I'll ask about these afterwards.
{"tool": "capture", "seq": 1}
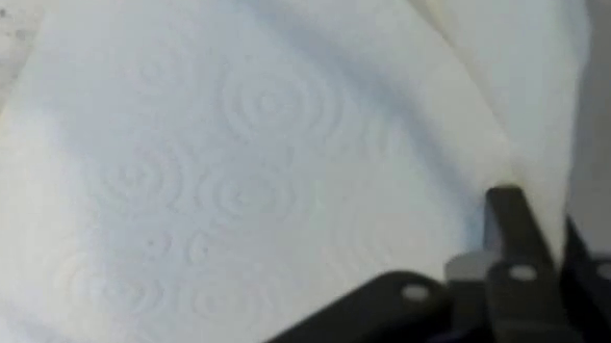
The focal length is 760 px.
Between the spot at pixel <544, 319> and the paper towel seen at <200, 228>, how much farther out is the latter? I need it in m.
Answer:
0.126m
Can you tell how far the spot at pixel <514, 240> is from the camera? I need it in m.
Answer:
0.138m
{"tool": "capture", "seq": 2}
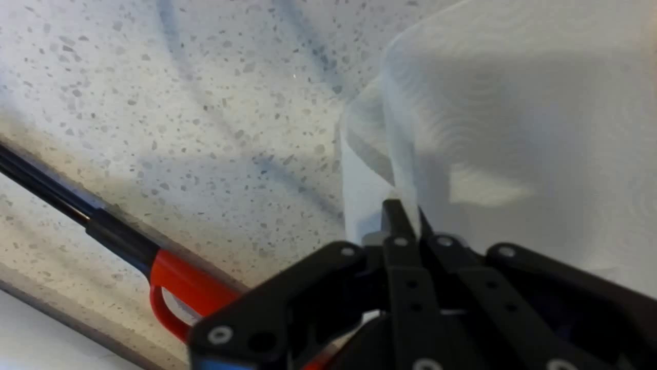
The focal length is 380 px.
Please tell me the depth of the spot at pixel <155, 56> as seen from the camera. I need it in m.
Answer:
0.175m
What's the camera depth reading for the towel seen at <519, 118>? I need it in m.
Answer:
0.194m
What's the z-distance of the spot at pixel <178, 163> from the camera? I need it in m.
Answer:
0.195m
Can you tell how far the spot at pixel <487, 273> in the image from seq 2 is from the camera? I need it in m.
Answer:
0.103m
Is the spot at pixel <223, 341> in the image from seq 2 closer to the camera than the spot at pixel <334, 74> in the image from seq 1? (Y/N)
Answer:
Y
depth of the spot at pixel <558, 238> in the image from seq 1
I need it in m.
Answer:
0.138m
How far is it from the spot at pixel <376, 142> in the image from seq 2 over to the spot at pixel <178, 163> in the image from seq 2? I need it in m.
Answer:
0.103m
